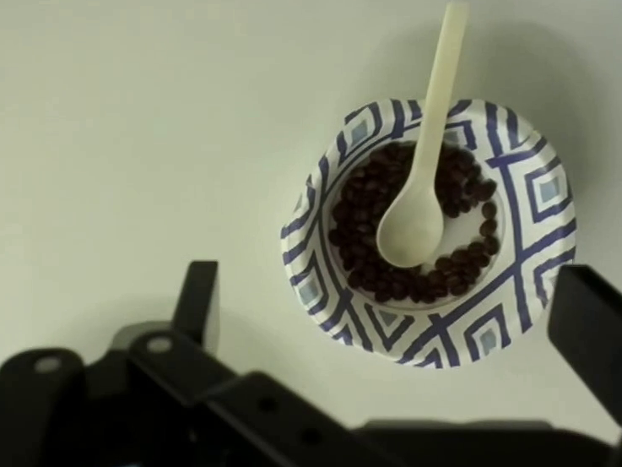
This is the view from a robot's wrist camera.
the pale spoon located at (418, 202) camera range: 33 centimetres
the spot at (408, 158) depth value: 34 centimetres
depth reading for the spot at (2, 158): 34 centimetres
the spot at (575, 68) z-depth: 34 centimetres
sensor-to-spot at (152, 120) distance: 34 centimetres
which farther the spot at (18, 141) or the spot at (20, 458): The spot at (18, 141)
range to the spot at (145, 235): 36 centimetres
the spot at (408, 158) ↔ the pale spoon located at (418, 202) distance: 3 centimetres
